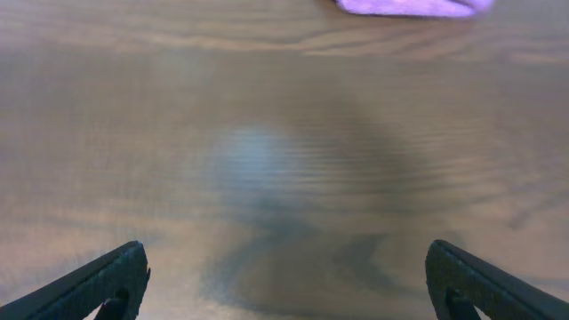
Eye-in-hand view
For this photo, is the point at (407, 191) or the point at (383, 43) closer to the camera?
Answer: The point at (407, 191)
Does the point at (405, 94) appear deeper in the image than the point at (252, 188)?
Answer: Yes
I need to know: is the point at (471, 102) nearer the camera than the point at (93, 210) is?
Answer: No
Is it more than 40 centimetres from the camera to the point at (411, 293)?
Answer: No
How far from the point at (407, 191) is the point at (252, 188)?
Answer: 12 centimetres
Based on this photo, what's the distance between the point at (383, 43) and the point at (411, 293)?
Answer: 24 centimetres
